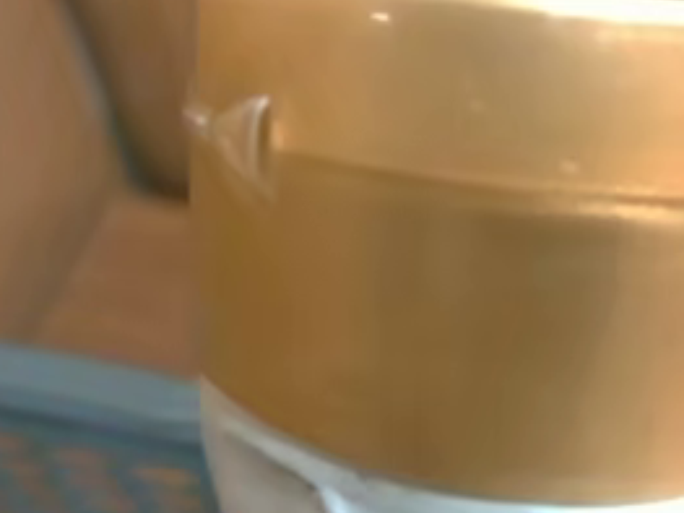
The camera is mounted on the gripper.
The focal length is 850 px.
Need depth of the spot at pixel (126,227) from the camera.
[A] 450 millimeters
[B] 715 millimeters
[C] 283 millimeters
[B] 715 millimeters
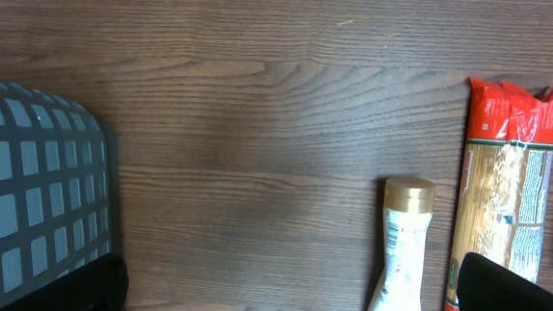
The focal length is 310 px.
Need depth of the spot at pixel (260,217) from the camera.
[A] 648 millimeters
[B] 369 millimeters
[B] 369 millimeters
